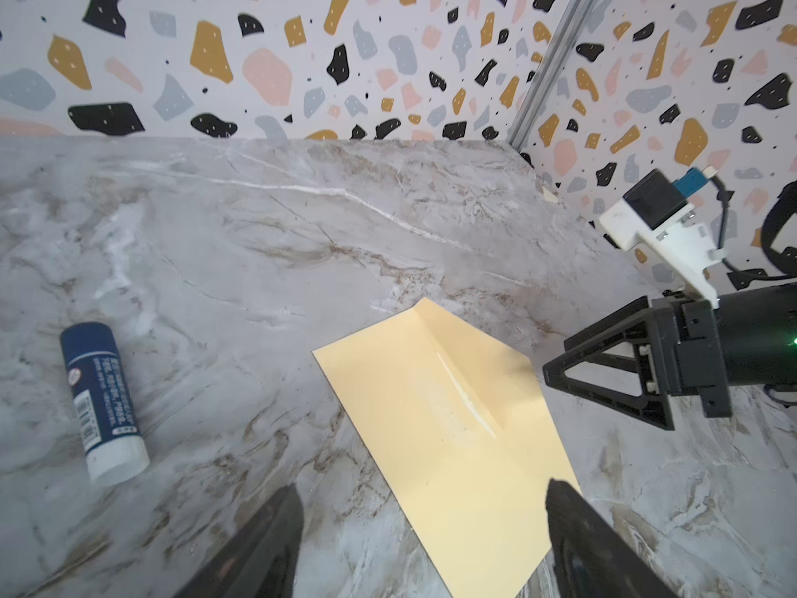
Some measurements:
Q1. Sweeping your eyes across the image from left to right, which do you reach first, the tan kraft-paper envelope located at (437, 391) or the glue stick located at (115, 449)?
A1. the glue stick

Q2. For an observer way out past the tan kraft-paper envelope located at (437, 391) and the glue stick located at (115, 449), facing the camera, which would be the background object, the tan kraft-paper envelope located at (437, 391) or the glue stick located at (115, 449)?
A2. the glue stick

Q3. Which is nearer the right edge of the frame, the glue stick located at (115, 449) or the tan kraft-paper envelope located at (437, 391)?
A3. the tan kraft-paper envelope

